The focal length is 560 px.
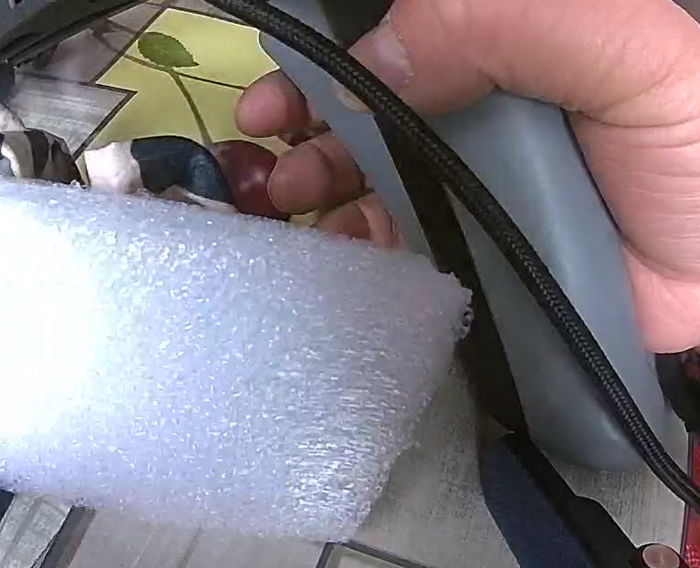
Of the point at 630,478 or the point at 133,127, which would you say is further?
the point at 133,127

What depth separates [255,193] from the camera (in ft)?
0.485

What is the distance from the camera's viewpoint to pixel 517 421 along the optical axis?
108 millimetres

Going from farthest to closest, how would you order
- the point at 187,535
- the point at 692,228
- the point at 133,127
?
the point at 133,127, the point at 187,535, the point at 692,228

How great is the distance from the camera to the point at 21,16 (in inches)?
3.30

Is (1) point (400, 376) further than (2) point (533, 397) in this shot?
No

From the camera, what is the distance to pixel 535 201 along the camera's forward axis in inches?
3.30

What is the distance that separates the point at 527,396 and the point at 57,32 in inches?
4.87

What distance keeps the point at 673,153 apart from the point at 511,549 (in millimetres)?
77

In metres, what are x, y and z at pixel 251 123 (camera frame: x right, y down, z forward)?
(-0.022, -0.038, 0.127)

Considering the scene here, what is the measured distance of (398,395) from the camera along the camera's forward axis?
7.9 cm

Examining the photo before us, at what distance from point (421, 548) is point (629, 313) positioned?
0.198ft

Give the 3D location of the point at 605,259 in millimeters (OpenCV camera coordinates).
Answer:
(43, -4, 88)

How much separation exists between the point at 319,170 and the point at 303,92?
19 mm

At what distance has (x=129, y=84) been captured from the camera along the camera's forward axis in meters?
0.169

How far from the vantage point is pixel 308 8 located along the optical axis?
0.085 metres

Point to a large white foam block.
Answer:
(148, 346)

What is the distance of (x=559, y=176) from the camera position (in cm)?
8.3
